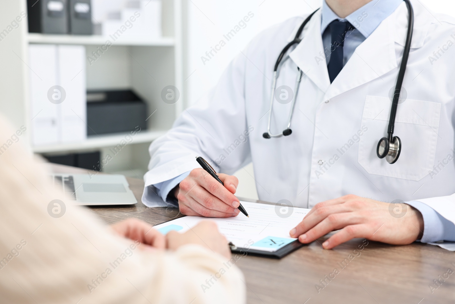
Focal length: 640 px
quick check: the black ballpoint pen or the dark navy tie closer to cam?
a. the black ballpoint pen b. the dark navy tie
a
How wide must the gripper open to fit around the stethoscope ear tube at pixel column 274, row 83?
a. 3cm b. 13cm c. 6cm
c
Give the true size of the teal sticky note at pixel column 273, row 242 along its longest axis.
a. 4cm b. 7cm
b
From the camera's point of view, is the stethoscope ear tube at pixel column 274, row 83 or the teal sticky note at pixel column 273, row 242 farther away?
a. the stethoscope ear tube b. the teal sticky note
a
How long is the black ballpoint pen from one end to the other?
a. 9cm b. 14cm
b
